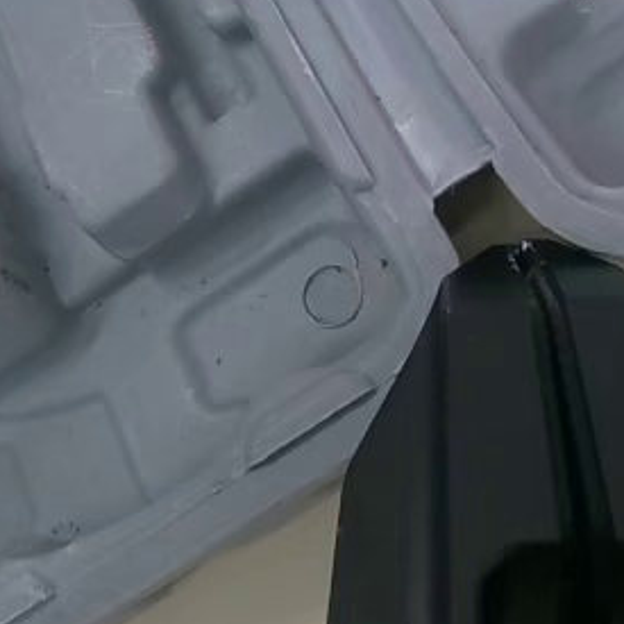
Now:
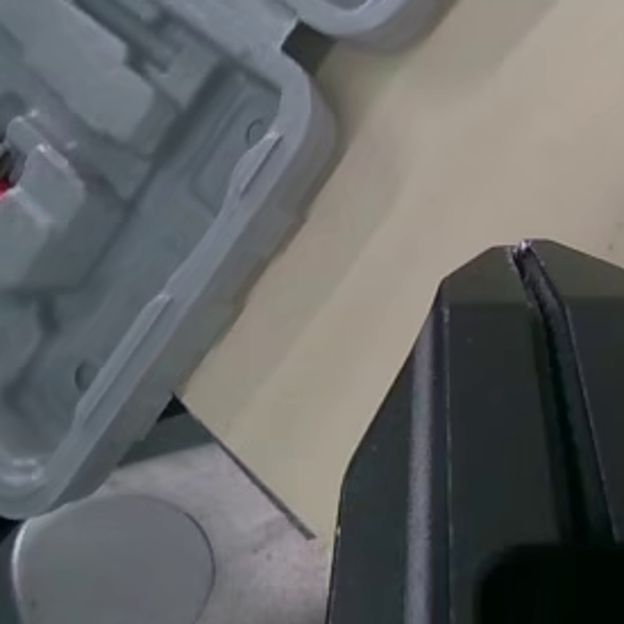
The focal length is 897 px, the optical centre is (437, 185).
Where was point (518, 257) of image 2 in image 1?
on the gripper
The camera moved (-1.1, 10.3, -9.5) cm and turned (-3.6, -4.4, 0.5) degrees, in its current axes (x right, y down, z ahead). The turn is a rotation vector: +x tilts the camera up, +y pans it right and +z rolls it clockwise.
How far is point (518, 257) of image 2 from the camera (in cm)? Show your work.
In image 1: it moves with the camera, so can't triangulate
Estimated depth ≈ 9.0 cm
